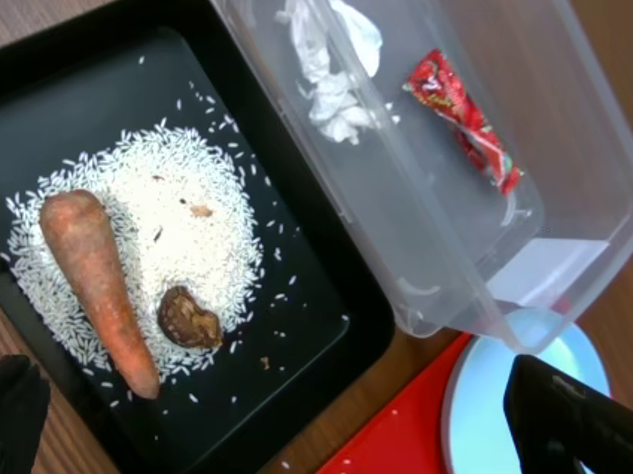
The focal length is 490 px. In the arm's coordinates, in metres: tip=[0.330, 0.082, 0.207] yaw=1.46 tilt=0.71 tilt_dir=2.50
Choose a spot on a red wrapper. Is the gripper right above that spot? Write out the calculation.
Red wrapper: at (435, 87)
Spot straight below the gripper: (135, 312)
Gap right in the picture ≈ 0.219 m
Gap up in the picture ≈ 0.171 m
Picture right, in the arm's axes = (cos(yaw), sin(yaw)) = (cos(1.46), sin(1.46)) = (0.111, 0.994)
Picture up, in the arm's axes = (-sin(yaw), cos(yaw)) = (-0.994, 0.111)
Move = gap right * picture right + gap up * picture up = 0.219 * (0.111, 0.994) + 0.171 * (-0.994, 0.111) = (-0.146, 0.237) m
New position = tip + move = (0.330, 0.082) + (-0.146, 0.237) = (0.184, 0.319) m
Length of the move = sqrt((-0.146)^2 + 0.237^2) = 0.278 m
Lined up (within 0.02 m)? 0.278 >= 0.02, so no
